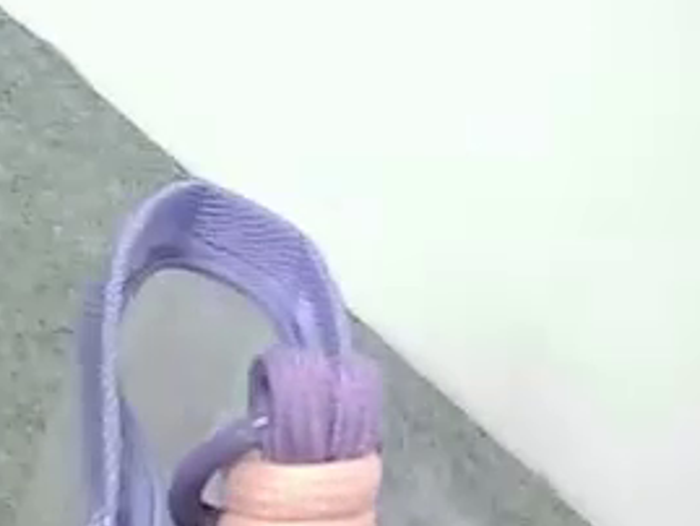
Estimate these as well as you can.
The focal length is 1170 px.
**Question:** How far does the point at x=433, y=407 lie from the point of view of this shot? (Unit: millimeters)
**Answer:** 541 mm

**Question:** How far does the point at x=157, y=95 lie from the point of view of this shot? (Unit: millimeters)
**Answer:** 584 mm

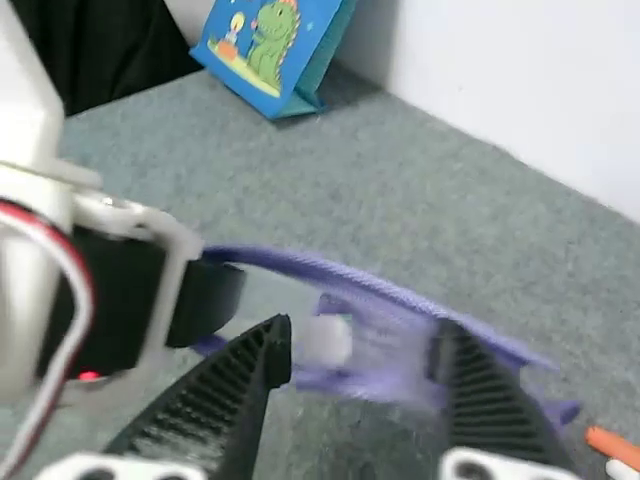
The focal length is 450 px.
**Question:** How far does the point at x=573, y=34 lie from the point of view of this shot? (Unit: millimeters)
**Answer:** 393 mm

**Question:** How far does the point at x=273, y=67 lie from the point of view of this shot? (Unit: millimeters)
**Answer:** 518 mm

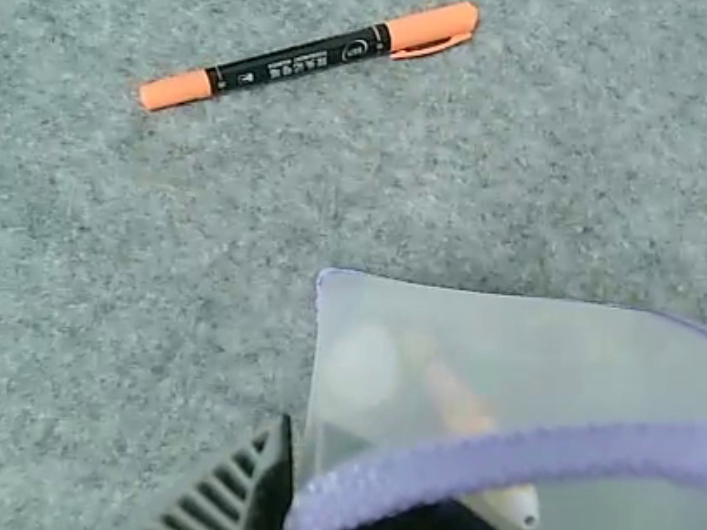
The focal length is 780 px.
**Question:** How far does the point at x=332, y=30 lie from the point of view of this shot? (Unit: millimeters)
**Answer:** 328 mm

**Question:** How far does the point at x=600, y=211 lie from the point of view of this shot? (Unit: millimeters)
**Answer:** 330 mm

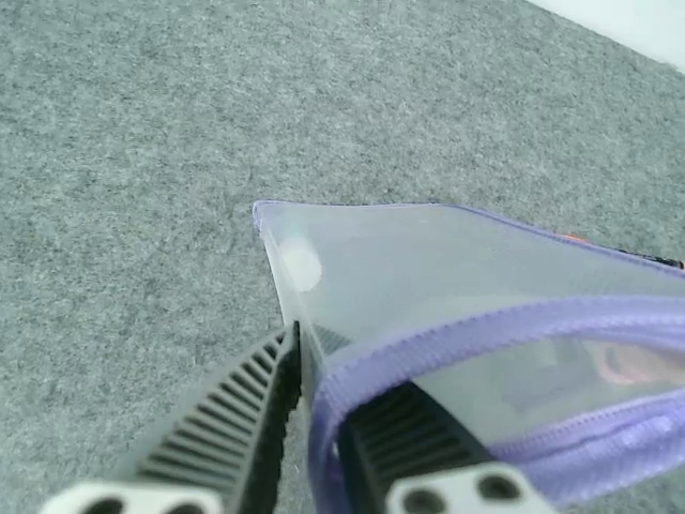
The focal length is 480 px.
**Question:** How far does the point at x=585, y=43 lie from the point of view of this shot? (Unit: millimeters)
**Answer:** 407 mm

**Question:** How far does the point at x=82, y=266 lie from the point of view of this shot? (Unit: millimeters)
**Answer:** 260 mm

